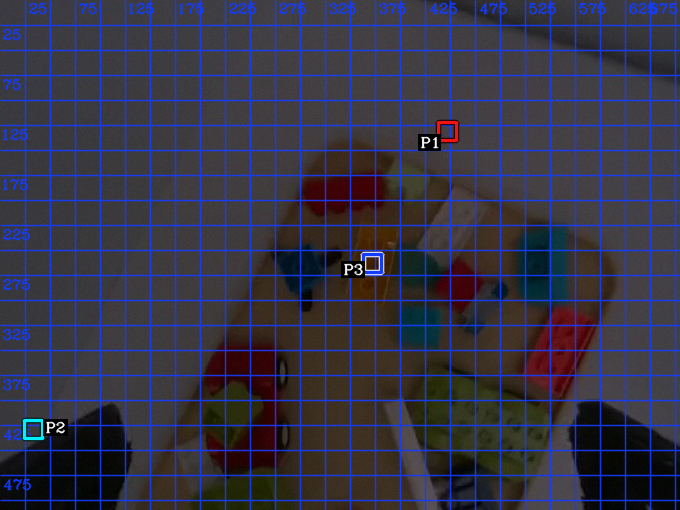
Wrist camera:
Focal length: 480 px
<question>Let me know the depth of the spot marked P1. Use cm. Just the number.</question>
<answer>41.4</answer>
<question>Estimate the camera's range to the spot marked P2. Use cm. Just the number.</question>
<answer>42.5</answer>
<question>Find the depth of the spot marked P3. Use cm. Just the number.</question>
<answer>38.3</answer>
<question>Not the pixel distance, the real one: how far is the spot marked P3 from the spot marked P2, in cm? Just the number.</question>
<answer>34.0</answer>
